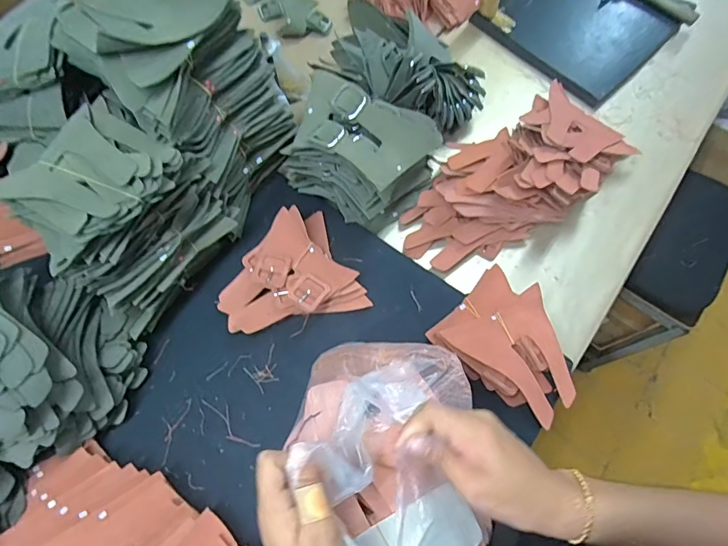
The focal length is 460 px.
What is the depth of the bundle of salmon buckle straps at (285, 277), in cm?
66.6
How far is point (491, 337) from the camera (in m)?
0.611
